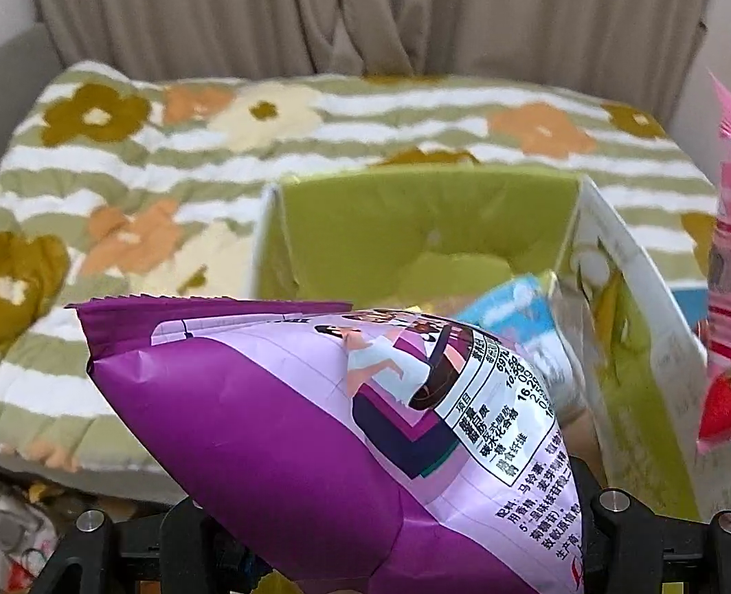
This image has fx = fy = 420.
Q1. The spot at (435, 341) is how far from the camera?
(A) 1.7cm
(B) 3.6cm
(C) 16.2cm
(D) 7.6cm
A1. D

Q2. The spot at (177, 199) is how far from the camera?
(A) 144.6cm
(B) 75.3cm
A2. B

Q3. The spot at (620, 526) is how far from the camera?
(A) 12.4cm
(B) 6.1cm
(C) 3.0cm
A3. B

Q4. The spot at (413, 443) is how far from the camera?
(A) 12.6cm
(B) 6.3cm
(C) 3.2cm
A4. B

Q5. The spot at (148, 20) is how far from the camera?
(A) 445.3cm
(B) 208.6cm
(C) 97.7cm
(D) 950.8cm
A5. C

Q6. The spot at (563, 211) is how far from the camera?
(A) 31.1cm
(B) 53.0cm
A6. A

